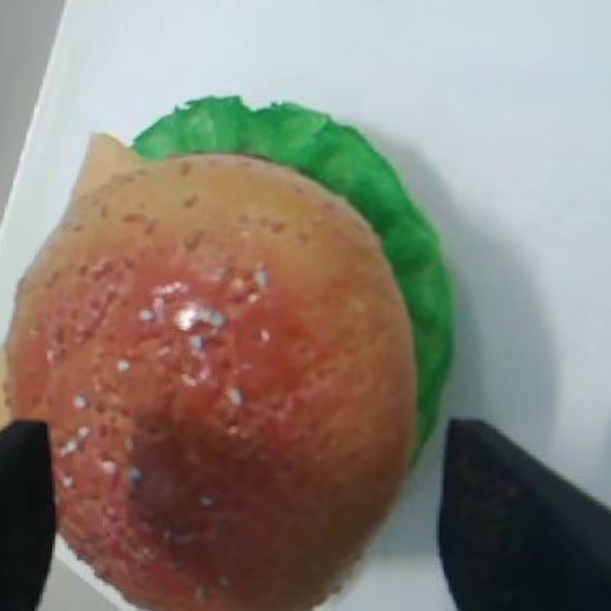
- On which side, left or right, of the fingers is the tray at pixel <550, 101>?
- Right
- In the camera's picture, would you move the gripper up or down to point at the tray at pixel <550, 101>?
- Up
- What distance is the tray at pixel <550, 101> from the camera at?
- 18.0 cm
